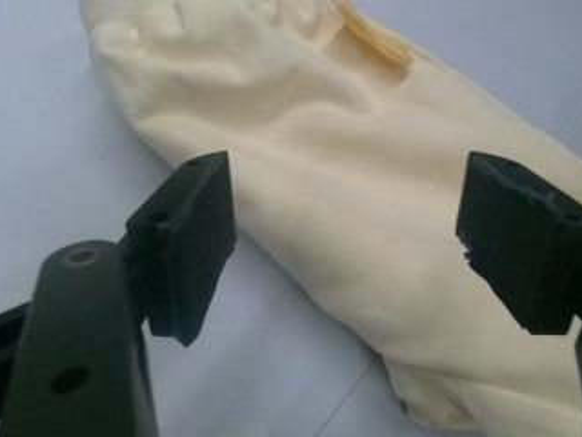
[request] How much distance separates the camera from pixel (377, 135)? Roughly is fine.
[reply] roughly 19 centimeters
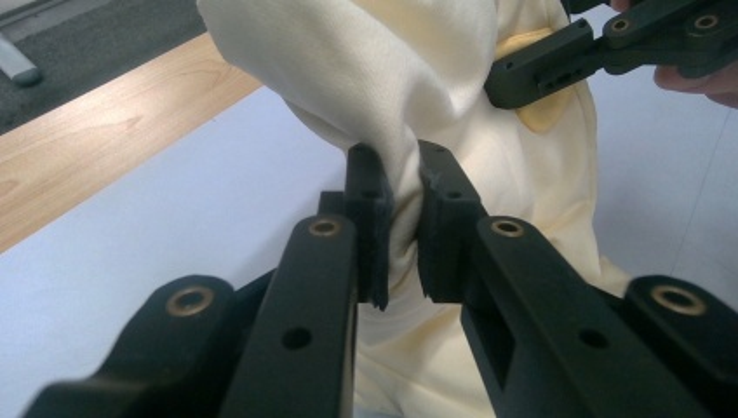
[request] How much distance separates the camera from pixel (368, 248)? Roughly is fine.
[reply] roughly 9 centimeters
